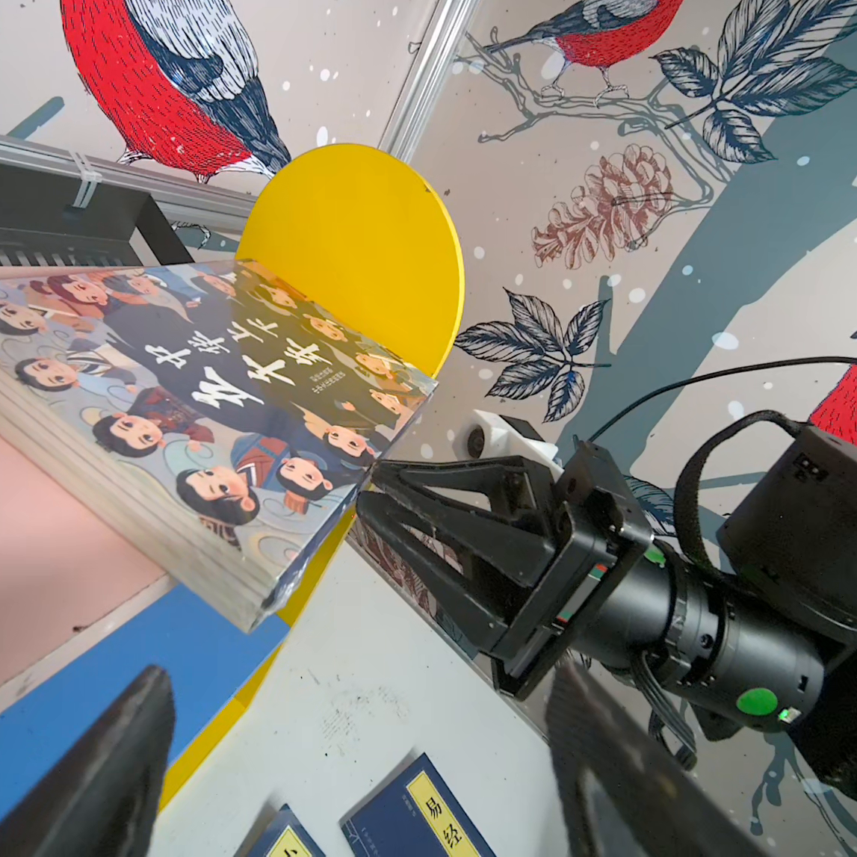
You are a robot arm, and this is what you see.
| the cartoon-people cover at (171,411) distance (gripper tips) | 13.9 centimetres |
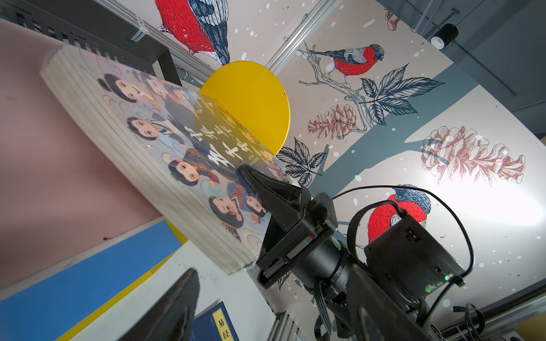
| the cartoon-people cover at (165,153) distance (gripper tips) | 9.8 centimetres |
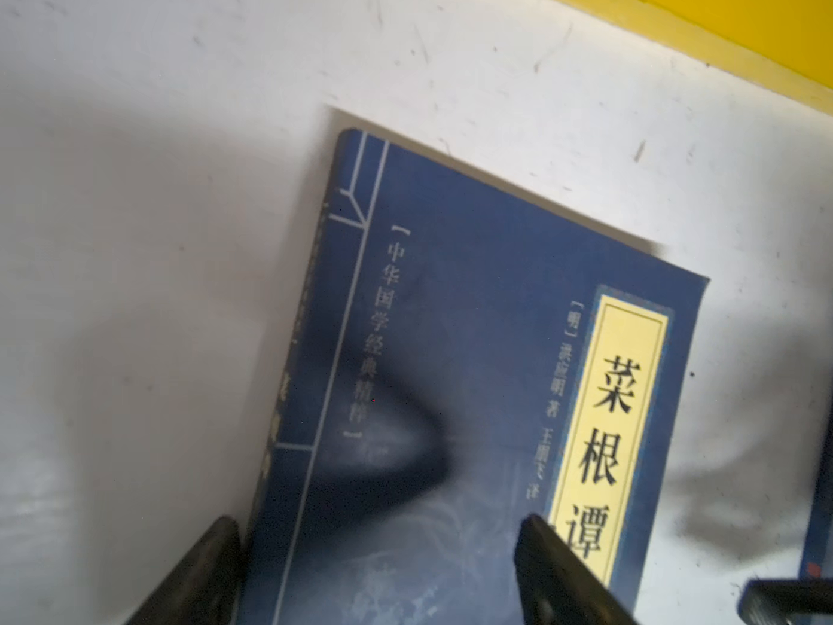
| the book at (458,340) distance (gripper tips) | 4.9 centimetres |
